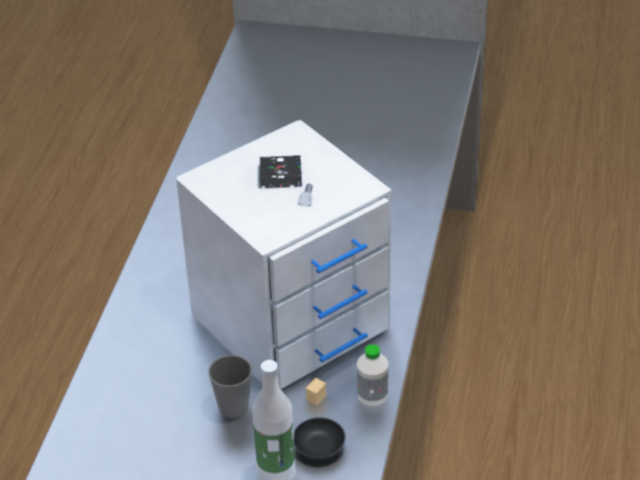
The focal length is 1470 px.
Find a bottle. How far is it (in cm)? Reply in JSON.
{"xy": [372, 377], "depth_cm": 301.0}
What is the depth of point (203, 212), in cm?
299.6
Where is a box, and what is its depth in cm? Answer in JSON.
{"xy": [280, 171], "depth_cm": 300.1}
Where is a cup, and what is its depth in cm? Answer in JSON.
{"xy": [231, 384], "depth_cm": 307.7}
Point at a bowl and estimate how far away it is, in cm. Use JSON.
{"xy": [319, 438], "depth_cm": 299.7}
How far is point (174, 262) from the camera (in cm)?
342.3
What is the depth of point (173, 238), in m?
3.488
